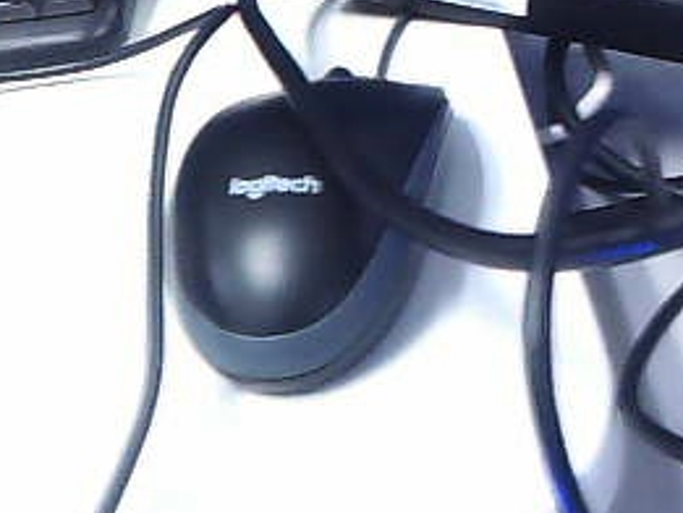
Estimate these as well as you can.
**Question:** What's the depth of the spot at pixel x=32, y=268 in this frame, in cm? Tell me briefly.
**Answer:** 30.3 centimetres or so.

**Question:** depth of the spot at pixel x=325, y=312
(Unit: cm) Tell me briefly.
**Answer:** Approximately 24.0 centimetres.

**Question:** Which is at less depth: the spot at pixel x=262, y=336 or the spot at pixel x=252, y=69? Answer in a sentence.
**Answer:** The nearer one is the spot at pixel x=262, y=336.

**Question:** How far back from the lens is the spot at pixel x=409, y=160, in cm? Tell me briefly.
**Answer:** Estimated at 26.2 centimetres.

